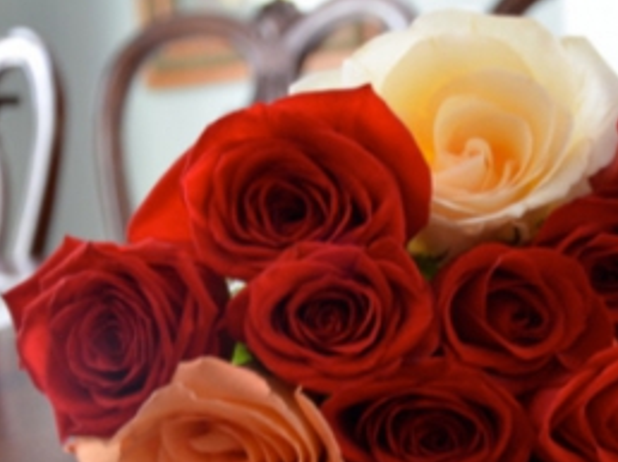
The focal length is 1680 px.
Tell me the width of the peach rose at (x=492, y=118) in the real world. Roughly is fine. 4 inches
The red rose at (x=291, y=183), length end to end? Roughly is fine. 4 inches
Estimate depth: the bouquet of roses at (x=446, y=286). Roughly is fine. 22 inches
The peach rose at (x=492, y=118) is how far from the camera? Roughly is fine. 23 inches
